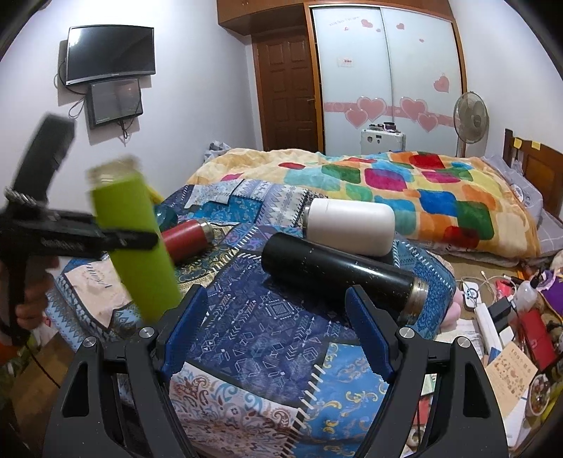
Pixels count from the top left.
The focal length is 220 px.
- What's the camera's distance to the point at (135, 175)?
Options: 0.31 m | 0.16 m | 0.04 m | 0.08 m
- 0.16 m
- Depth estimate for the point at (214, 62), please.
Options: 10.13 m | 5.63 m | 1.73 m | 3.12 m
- 1.73 m
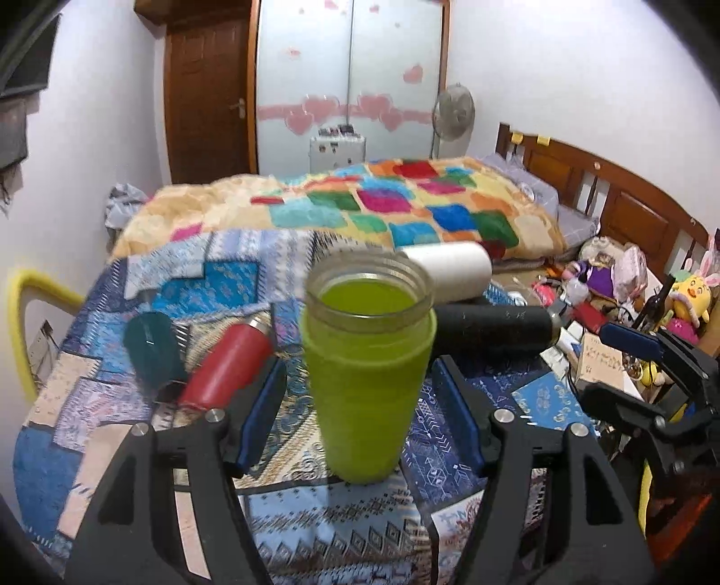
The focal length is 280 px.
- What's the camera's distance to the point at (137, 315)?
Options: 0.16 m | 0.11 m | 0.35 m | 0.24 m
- 0.24 m
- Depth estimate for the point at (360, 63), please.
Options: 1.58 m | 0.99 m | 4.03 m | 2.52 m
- 1.58 m
